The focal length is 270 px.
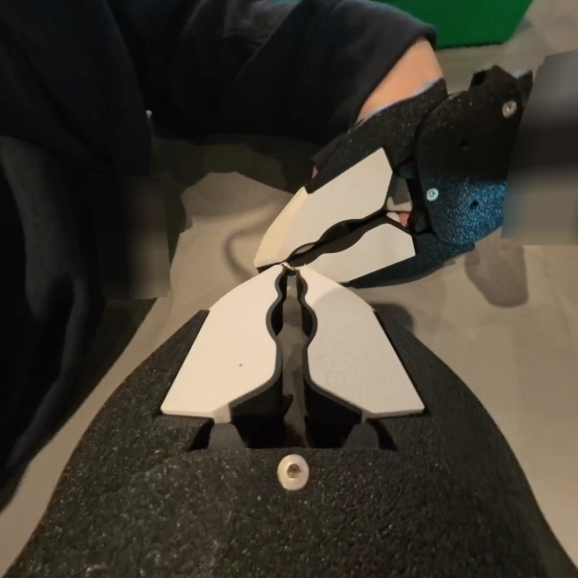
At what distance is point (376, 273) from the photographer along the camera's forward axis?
158 millimetres

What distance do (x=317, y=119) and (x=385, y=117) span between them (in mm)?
105

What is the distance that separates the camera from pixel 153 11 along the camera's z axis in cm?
18.9

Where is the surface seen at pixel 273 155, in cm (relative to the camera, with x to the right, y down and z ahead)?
(-1.5, -12.5, 24.7)

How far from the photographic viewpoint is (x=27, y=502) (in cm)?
14.4

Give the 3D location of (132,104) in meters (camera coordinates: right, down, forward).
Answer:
(-0.103, -0.122, 0.176)

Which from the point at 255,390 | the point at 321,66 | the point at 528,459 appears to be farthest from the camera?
the point at 321,66

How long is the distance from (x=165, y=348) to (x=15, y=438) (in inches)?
5.31

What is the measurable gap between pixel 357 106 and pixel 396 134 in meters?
0.065

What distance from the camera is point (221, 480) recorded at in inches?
1.87

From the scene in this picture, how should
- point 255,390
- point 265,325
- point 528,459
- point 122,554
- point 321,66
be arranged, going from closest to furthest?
point 122,554 → point 255,390 → point 265,325 → point 528,459 → point 321,66

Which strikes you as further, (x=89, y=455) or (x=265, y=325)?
(x=265, y=325)

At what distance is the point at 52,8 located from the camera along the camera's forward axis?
5.35 inches

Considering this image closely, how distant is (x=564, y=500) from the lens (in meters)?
0.124

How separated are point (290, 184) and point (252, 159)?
0.165 ft

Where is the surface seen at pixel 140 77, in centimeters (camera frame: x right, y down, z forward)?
(-12.0, -17.1, 21.7)

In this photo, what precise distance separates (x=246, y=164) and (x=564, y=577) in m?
0.271

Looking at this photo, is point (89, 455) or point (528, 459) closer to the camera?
point (89, 455)

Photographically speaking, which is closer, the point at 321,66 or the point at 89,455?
the point at 89,455

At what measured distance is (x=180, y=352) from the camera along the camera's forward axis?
79 millimetres

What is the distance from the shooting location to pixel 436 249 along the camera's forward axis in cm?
15.0

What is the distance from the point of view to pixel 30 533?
13.8 cm

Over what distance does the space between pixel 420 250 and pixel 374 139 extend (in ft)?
0.213
